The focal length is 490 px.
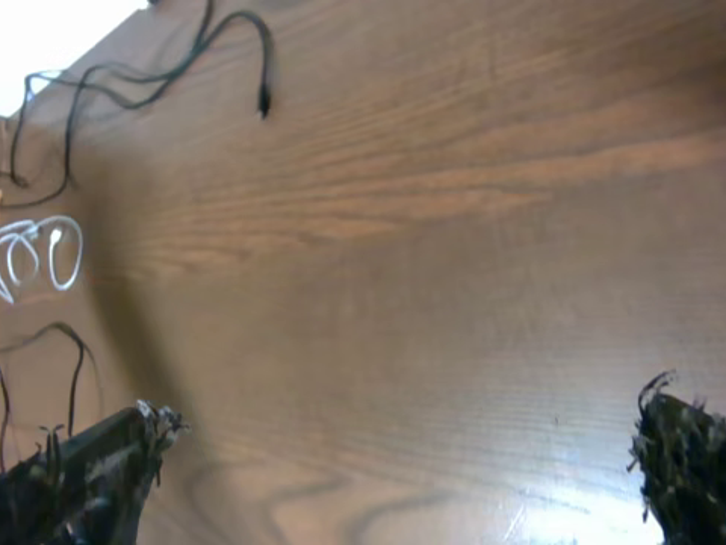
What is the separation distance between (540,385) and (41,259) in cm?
77.1

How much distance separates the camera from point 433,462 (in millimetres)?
318

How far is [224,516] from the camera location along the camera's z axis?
0.45 metres

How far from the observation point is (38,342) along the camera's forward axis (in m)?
0.74

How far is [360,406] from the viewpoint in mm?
358

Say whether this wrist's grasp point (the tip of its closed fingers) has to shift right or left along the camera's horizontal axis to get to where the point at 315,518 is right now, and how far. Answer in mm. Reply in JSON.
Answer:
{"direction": "left", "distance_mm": 40}

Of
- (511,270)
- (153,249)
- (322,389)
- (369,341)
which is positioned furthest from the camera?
(153,249)

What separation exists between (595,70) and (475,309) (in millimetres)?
154

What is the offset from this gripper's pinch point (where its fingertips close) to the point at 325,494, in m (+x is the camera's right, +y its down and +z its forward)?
(-0.031, 0.134, 0.279)

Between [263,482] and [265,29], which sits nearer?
[263,482]

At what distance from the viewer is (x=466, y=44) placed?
32.3 cm

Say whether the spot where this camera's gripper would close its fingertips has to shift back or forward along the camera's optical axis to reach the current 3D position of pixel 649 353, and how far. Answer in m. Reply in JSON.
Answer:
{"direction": "forward", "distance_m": 0.149}

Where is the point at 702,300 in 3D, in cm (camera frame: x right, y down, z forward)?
(16.5, 1.4, 23.1)

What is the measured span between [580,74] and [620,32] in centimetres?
2.9

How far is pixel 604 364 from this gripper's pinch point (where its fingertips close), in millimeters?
206

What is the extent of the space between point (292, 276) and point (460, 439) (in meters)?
0.19

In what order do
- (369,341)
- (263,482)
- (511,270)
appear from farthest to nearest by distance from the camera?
(263,482) > (369,341) > (511,270)

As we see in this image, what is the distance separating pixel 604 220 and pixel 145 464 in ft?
0.81

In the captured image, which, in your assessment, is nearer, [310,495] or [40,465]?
[40,465]

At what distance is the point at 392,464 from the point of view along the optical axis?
0.34 metres

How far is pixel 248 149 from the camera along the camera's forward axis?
46.1cm

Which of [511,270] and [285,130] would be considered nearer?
[511,270]

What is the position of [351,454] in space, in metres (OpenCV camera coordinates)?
(-0.008, 0.134, 0.361)

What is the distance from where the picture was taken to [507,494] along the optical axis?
286mm

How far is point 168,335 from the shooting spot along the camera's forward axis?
0.53m

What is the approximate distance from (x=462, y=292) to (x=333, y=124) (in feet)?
0.58

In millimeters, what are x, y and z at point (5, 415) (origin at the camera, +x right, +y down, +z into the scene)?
(-580, 232, 814)
